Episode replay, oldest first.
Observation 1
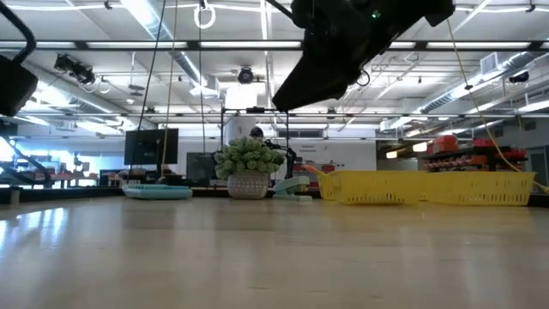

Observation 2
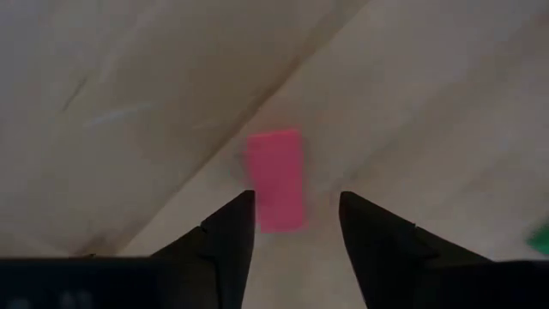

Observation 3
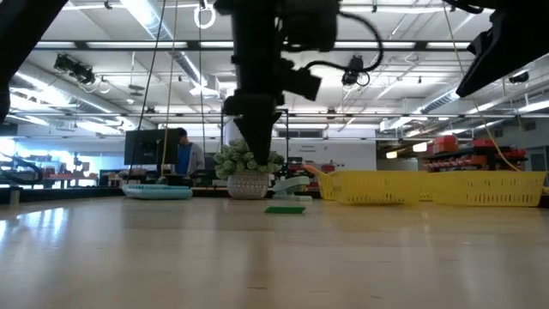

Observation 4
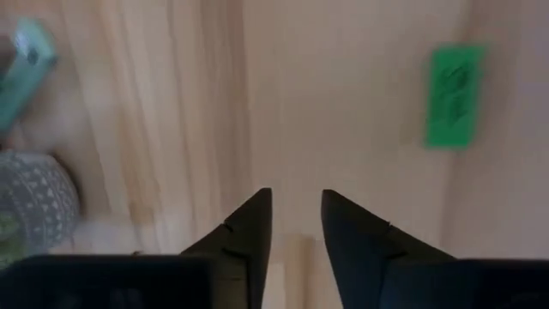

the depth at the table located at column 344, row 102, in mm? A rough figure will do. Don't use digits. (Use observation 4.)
one hundred fifty-five millimetres

